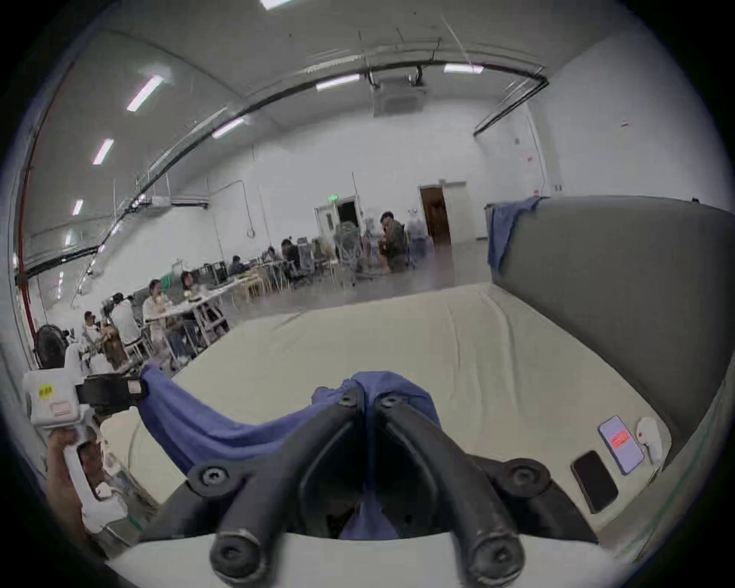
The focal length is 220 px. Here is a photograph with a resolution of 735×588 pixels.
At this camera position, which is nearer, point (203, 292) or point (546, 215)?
point (546, 215)

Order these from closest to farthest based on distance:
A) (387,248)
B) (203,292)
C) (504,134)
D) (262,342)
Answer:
(262,342) → (203,292) → (387,248) → (504,134)

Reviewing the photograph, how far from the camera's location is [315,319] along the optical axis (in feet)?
4.52

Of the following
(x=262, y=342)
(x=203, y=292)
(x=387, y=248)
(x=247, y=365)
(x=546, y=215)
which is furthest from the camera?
(x=387, y=248)

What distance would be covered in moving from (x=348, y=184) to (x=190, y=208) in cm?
737.5

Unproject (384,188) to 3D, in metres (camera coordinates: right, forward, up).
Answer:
(0.550, 6.631, 3.471)

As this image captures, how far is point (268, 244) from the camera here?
7.49 meters

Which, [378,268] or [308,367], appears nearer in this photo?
[308,367]

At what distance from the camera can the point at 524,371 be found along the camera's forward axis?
1.776ft

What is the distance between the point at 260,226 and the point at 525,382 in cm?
861.9

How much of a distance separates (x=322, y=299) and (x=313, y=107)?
6.21 metres

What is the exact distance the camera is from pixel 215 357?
1.08 meters

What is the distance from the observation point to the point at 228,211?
7.18 meters

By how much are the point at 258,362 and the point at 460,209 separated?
745.5 centimetres

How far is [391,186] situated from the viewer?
658.0 centimetres

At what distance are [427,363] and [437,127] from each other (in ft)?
26.27

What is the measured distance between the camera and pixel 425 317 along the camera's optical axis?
1095 mm

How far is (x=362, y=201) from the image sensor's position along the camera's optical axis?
6825mm

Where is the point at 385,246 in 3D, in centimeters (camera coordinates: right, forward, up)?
(37.6, 441.7, 98.3)

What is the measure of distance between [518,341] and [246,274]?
5.81 m

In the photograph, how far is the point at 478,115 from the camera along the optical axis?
17.386ft

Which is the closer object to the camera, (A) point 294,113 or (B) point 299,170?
(A) point 294,113

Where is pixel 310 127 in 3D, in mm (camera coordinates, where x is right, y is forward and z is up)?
(-2020, 6053, 5899)
